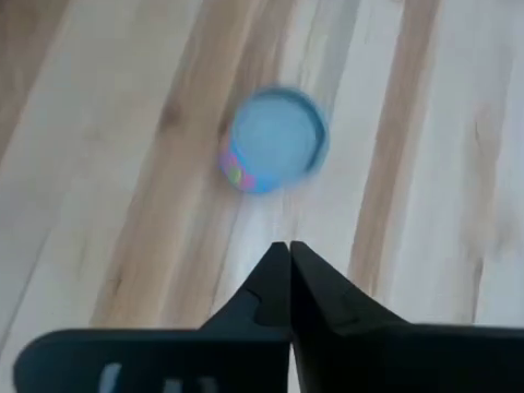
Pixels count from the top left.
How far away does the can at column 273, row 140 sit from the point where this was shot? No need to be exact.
23 cm.
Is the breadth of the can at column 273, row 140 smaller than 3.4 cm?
No.
